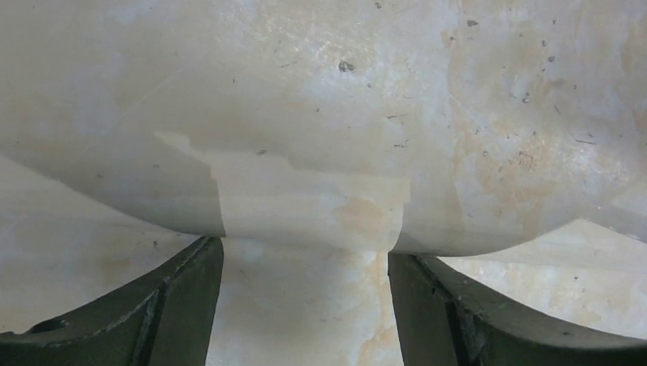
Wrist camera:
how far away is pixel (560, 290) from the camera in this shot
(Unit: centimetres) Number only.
20.9

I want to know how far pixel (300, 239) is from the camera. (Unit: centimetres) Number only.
16.2

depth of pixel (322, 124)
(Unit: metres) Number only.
0.159

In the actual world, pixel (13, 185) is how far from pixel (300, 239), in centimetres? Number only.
9.7

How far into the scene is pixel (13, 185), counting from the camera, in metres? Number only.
0.128

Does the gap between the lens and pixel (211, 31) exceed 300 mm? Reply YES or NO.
NO

